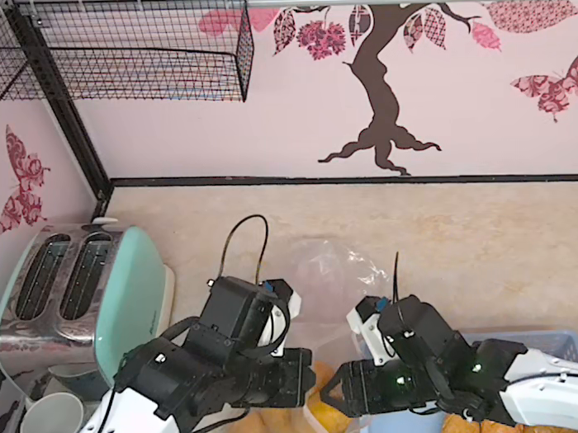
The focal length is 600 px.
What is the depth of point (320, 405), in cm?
78.8
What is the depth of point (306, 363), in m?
0.675
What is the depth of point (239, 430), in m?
0.859
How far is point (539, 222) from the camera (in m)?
1.171
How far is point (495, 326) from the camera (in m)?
1.018
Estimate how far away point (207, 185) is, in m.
1.231
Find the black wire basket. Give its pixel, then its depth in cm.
(184, 49), 80.2 cm
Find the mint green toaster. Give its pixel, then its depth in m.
(74, 292), 0.850 m
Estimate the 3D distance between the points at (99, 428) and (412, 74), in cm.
82.8
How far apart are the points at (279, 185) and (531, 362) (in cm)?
75.5
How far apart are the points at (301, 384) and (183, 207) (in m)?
0.650
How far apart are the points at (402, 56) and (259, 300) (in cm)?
63.4
